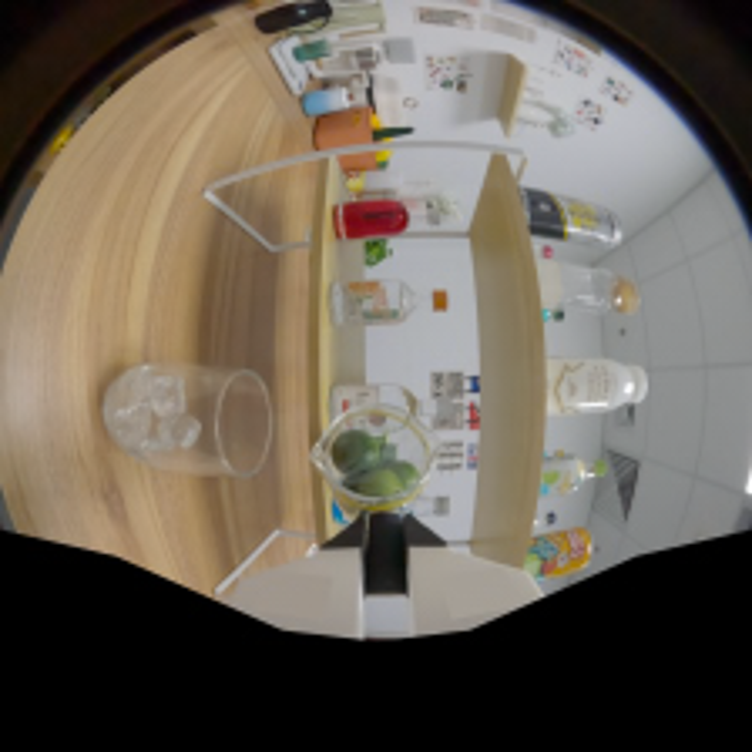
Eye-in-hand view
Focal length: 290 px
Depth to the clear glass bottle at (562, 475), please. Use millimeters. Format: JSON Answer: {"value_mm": 210}
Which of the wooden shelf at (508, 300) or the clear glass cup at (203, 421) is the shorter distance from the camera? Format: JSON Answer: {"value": "clear glass cup"}
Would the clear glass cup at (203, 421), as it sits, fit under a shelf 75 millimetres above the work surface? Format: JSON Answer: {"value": false}
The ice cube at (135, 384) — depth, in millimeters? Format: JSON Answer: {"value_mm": 138}
